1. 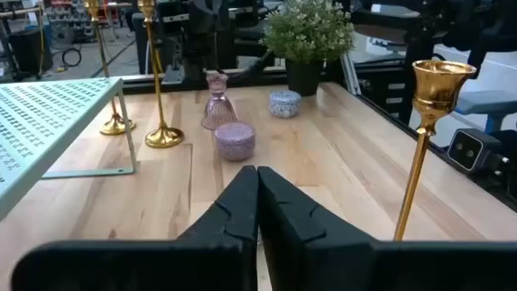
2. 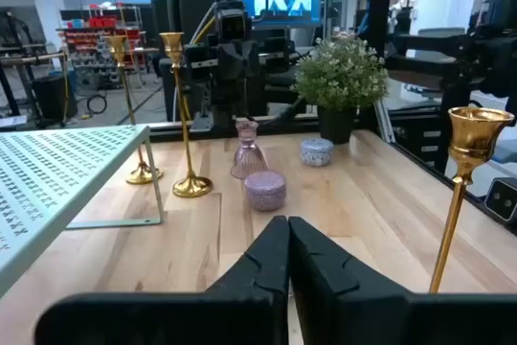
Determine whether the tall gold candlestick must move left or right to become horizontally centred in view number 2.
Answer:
left
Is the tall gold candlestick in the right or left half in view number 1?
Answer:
right
